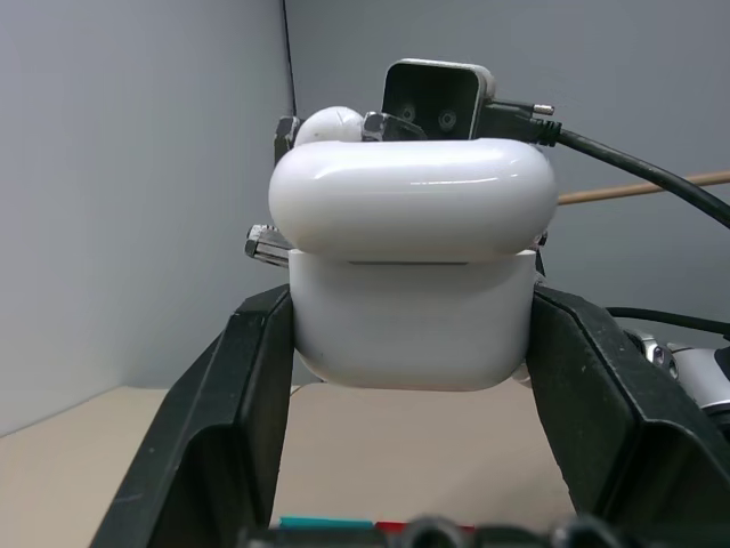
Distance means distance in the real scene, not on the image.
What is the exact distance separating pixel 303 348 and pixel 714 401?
0.844ft

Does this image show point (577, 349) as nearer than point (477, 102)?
Yes

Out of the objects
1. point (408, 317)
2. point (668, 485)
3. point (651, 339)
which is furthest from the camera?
point (651, 339)

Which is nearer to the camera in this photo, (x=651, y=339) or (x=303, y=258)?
(x=303, y=258)

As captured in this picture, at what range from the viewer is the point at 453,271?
8.4cm

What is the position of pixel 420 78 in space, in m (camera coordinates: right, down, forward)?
(0.024, -0.086, 0.193)

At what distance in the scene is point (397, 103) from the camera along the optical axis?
7.88 inches

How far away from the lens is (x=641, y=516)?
0.064m

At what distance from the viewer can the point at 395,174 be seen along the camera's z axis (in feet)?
0.237

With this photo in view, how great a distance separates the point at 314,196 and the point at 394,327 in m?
0.030

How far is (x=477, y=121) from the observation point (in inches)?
7.59

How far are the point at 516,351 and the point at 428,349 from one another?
0.017 meters

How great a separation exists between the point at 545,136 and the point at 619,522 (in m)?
0.160

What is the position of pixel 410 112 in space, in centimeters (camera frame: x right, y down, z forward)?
(2.0, -7.2, 19.7)

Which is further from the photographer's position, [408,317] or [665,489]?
[408,317]

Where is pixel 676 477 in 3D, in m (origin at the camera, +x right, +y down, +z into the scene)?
(0.042, 0.027, 0.060)

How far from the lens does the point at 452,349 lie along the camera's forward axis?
0.286 ft

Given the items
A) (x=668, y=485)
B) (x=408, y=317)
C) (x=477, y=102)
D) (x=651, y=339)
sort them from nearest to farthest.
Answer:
1. (x=668, y=485)
2. (x=408, y=317)
3. (x=477, y=102)
4. (x=651, y=339)

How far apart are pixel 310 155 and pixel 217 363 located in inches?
1.46

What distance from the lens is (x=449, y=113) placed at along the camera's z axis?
0.195m

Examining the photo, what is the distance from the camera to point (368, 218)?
0.073 m

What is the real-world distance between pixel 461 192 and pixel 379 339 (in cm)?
3.4

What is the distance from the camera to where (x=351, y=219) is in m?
0.074
